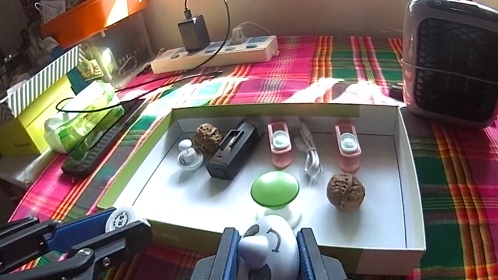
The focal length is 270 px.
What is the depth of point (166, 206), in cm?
23.0
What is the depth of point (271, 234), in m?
0.115
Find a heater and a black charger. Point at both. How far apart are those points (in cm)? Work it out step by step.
Heater: pixel (458, 71), depth ~ 19.6 cm
Black charger: pixel (234, 150), depth ~ 23.8 cm
Gap in the image plane ~ 22.4 cm
Depth gap = 23.8 - 19.6 = 4.2 cm
Distance = sqrt(gap in the image plane**2 + depth gap**2) = sqrt(22.4**2 + 4.2**2) = 22.8 cm
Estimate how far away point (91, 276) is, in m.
0.098
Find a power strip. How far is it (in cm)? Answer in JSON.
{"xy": [219, 51], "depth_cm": 44.8}
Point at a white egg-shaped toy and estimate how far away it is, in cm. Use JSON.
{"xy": [267, 264], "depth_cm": 10.6}
